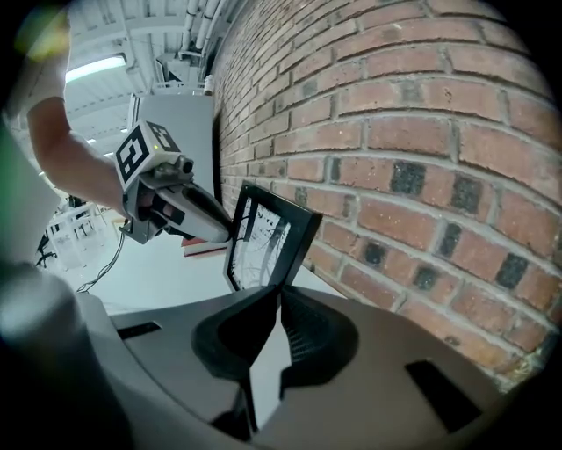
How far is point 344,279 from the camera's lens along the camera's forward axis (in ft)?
0.761

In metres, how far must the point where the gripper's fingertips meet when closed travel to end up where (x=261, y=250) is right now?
0.038

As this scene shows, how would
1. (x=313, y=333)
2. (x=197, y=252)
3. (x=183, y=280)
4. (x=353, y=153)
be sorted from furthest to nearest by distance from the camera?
(x=197, y=252)
(x=183, y=280)
(x=353, y=153)
(x=313, y=333)

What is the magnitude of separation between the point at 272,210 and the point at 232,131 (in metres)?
0.713

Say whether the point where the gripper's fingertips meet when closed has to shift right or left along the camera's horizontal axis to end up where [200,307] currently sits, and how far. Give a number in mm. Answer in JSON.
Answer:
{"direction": "left", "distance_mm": 39}

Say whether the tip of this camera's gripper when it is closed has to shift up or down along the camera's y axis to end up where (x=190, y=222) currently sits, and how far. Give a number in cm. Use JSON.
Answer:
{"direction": "up", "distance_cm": 5.4}

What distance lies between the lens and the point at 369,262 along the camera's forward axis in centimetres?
18.9

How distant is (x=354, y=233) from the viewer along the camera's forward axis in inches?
8.06

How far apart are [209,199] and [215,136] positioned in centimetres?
108.6

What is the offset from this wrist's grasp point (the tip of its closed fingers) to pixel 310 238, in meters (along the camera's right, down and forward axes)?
(0.030, -0.041, 0.000)

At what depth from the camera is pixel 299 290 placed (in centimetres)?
9.8

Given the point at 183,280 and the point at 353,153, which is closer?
the point at 353,153

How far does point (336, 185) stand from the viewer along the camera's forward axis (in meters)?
0.215

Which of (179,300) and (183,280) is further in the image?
(183,280)

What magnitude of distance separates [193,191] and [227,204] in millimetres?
718

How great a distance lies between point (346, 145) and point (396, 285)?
23.1 centimetres

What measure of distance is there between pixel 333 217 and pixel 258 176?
0.309 meters

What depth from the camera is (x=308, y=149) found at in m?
0.247

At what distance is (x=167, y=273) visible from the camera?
0.840ft

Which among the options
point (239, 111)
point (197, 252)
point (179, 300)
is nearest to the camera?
point (179, 300)

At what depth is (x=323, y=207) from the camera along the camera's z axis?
9.73 inches

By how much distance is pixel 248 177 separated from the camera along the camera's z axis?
0.505 meters

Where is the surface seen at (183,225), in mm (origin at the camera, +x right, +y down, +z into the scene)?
(-121, 3, 141)

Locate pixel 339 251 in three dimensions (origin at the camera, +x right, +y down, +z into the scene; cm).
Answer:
(10.8, 5.3, 23.4)

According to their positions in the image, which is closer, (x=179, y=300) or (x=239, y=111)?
(x=179, y=300)

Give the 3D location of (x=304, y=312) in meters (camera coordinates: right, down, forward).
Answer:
(0.015, 0.059, 0.078)
